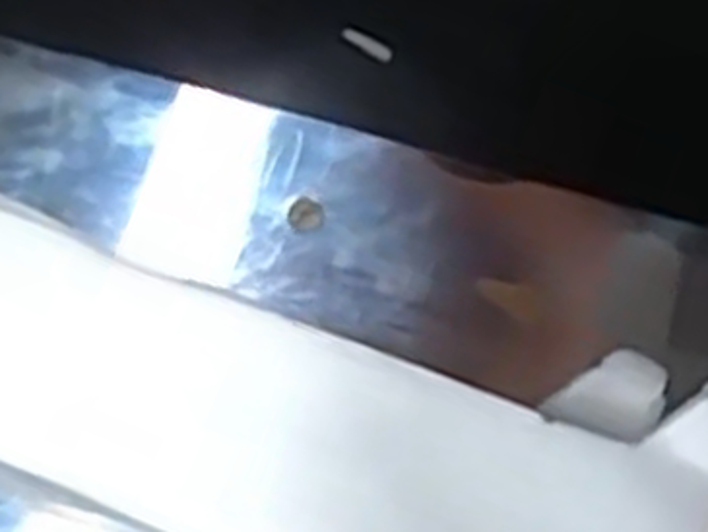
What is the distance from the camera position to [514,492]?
0.240m

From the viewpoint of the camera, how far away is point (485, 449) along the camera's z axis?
0.798 ft

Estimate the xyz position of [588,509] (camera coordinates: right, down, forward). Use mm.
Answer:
(39, 40, 238)

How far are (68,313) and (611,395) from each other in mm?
98

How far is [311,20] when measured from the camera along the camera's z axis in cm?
45.2

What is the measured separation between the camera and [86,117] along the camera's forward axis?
30.9 cm

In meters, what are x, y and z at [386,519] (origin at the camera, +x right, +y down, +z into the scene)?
(0.006, 0.042, 0.240)

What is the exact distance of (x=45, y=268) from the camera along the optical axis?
26.2 centimetres

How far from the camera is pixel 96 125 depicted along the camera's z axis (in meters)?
0.308

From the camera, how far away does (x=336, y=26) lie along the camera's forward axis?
0.451m

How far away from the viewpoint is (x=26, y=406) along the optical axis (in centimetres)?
25.8

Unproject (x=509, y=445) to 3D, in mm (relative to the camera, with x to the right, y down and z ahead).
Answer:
(26, 30, 243)

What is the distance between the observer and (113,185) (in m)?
0.306

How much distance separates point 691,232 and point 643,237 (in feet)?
0.056

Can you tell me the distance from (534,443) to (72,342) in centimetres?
8.4

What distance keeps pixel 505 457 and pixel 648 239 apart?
0.889 feet
